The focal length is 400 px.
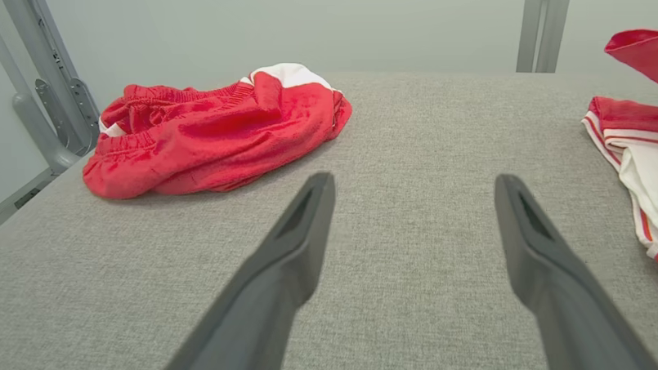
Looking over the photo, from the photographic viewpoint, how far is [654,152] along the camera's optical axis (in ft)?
0.825

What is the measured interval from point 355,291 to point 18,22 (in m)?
1.008

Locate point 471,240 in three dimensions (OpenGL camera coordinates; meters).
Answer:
(0.091, -0.036, -0.246)

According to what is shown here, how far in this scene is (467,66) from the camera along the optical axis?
2.518ft

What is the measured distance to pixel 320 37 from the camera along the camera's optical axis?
0.809 m

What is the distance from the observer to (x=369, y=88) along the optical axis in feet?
1.485

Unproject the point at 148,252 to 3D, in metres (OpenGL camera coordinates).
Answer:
(-0.118, -0.045, -0.291)

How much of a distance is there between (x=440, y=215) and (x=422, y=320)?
79 mm

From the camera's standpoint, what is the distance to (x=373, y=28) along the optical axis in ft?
2.537

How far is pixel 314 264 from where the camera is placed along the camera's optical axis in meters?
0.090

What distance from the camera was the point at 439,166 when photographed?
1.004 ft

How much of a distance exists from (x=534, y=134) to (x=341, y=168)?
6.74 inches

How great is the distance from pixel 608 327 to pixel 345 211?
0.229m

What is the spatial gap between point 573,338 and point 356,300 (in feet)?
0.574

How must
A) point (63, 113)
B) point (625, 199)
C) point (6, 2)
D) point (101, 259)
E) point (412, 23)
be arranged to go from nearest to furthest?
point (625, 199)
point (101, 259)
point (412, 23)
point (6, 2)
point (63, 113)

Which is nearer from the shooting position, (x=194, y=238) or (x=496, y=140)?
(x=194, y=238)

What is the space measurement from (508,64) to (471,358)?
2.308ft

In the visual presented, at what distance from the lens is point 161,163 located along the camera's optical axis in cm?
30.5

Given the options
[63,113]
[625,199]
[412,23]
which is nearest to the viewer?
[625,199]

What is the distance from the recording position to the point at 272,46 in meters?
0.848

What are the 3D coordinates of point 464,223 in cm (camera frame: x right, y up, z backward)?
(9.1, -2.6, -25.7)

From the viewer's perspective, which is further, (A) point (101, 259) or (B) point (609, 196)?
(A) point (101, 259)

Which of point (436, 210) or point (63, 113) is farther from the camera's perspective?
point (63, 113)
